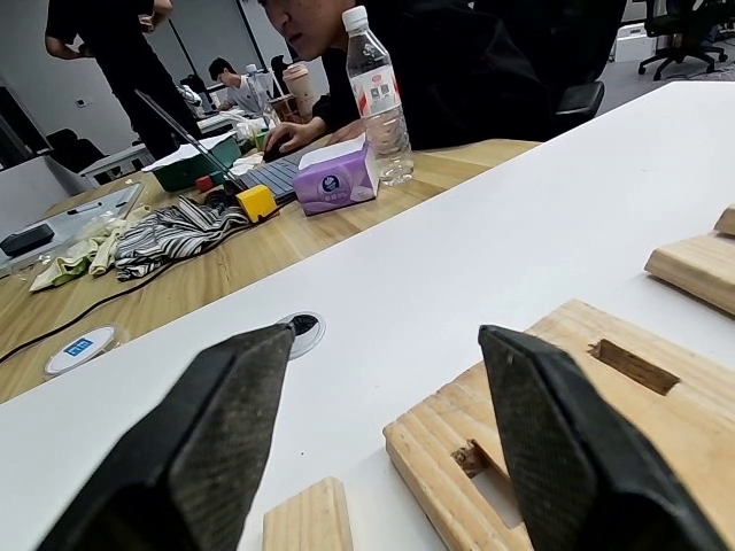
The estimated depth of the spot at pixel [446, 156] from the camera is 56.1 cm.
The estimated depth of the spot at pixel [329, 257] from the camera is 36.5 cm.
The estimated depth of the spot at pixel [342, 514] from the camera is 14.8 cm.
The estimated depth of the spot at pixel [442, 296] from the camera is 26.8 cm.
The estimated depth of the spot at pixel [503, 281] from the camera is 26.3 cm.
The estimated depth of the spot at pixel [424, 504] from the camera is 14.6 cm.
